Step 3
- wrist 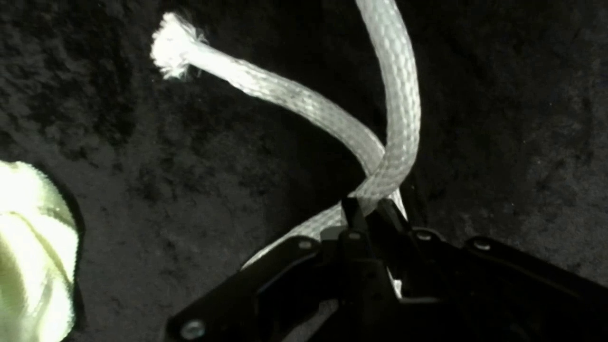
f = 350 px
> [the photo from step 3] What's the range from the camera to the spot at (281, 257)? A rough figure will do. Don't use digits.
Four inches
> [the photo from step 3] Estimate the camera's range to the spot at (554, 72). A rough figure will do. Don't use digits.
Seven inches
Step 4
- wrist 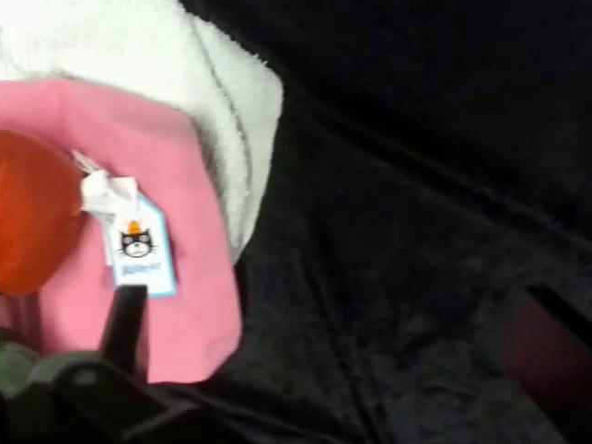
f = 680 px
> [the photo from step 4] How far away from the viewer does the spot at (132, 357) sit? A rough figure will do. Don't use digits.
Five inches
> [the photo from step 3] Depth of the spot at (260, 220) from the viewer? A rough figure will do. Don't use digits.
Eight inches
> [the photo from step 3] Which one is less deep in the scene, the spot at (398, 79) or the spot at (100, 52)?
The spot at (398, 79)
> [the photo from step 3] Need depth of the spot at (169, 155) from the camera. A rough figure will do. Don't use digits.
Seven inches
